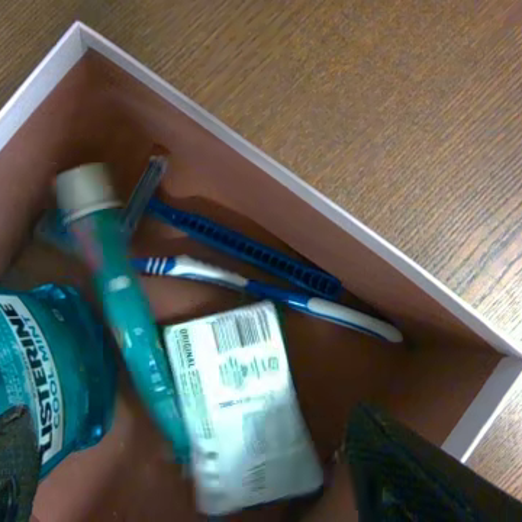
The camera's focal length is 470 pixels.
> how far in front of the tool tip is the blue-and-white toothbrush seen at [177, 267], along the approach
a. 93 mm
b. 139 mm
b
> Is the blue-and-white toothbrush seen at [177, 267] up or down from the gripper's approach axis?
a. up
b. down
b
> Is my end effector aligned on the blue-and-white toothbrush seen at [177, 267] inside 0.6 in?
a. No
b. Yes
a
